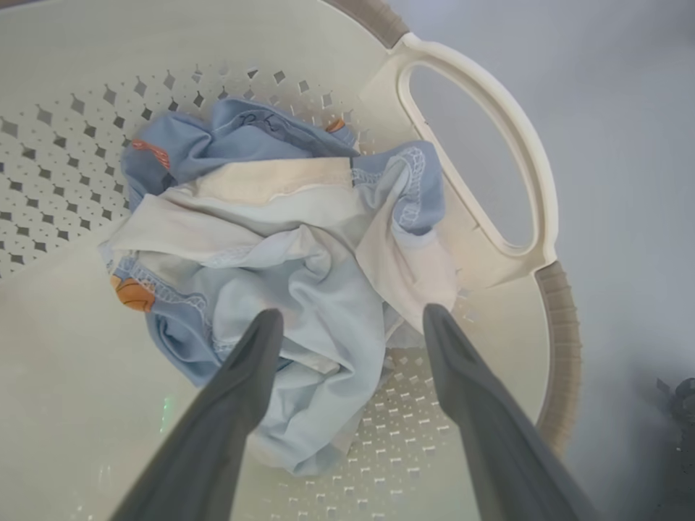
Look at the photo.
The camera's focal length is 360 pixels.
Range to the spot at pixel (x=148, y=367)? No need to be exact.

Approx. 22 cm.

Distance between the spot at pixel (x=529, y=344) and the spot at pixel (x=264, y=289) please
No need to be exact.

Approx. 12 cm.

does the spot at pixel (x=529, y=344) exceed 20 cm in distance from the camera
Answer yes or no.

No.

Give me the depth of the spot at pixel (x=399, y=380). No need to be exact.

Approx. 20 cm.

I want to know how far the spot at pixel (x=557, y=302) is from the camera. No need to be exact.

Approx. 14 cm.

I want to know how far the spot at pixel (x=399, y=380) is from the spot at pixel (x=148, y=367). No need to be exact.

Approx. 15 cm.

